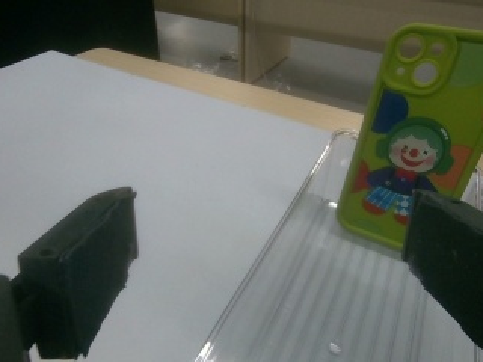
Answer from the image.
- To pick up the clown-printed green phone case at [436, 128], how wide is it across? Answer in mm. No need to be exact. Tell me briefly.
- Approximately 77mm.
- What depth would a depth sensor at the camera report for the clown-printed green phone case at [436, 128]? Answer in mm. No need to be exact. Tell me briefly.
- Its depth is about 212mm.
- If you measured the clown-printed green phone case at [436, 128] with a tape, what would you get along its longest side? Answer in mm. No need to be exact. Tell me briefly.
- It comes to about 149mm.
